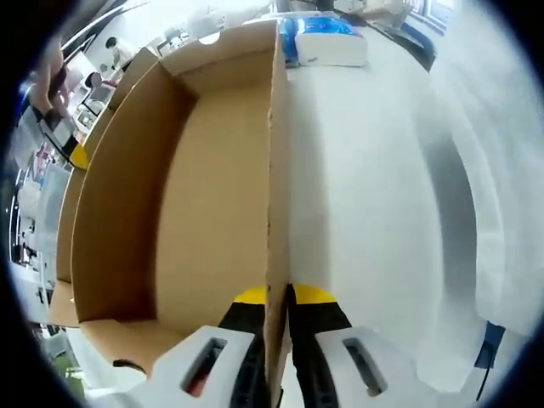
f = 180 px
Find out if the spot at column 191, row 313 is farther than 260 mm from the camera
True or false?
False
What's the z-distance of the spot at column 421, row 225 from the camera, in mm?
121 mm
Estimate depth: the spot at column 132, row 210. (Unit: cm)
13.4 cm
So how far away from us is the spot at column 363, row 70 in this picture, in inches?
7.4 in
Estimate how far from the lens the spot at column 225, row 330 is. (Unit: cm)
6.0 cm
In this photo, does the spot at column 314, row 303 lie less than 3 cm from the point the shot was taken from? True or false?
False
